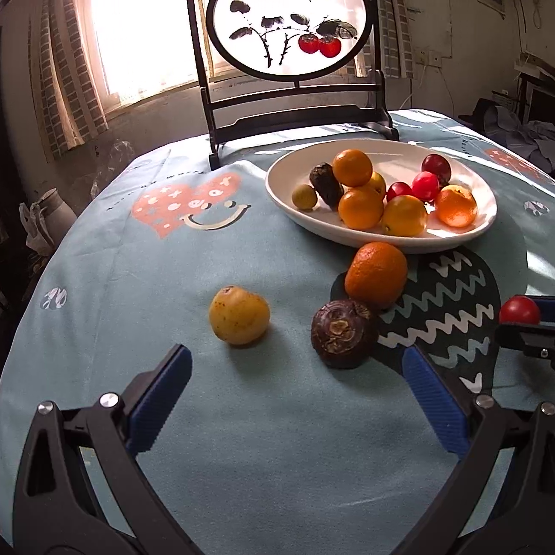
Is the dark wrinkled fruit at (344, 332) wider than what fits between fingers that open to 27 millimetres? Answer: yes
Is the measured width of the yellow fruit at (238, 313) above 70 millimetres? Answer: no
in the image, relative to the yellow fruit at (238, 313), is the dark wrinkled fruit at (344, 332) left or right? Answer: right
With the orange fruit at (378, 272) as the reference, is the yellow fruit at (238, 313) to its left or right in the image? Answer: left
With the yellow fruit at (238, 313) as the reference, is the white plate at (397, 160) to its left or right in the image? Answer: right
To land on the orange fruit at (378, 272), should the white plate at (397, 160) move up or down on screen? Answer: down
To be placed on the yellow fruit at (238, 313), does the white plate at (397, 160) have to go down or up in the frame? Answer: down
